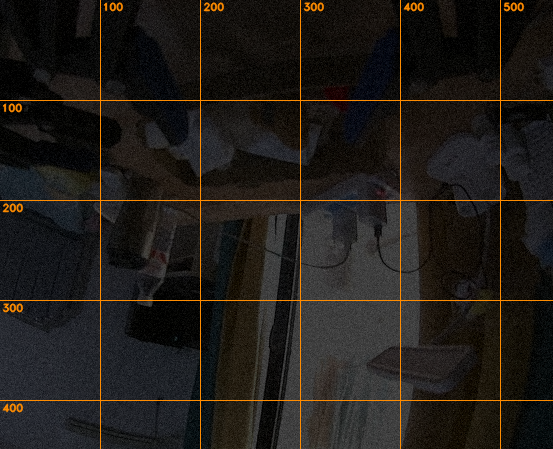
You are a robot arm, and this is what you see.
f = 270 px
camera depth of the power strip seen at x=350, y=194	42 cm
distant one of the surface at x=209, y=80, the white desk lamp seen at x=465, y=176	The white desk lamp seen at x=465, y=176
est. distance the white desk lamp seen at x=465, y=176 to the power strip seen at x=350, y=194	19 cm
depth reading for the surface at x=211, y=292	163 cm
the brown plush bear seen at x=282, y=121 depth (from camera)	23 cm
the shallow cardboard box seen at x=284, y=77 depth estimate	21 cm
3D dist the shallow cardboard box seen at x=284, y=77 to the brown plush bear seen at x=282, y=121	4 cm
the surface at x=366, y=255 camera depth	212 cm
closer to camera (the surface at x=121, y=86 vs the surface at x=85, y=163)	The surface at x=121, y=86
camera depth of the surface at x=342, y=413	131 cm
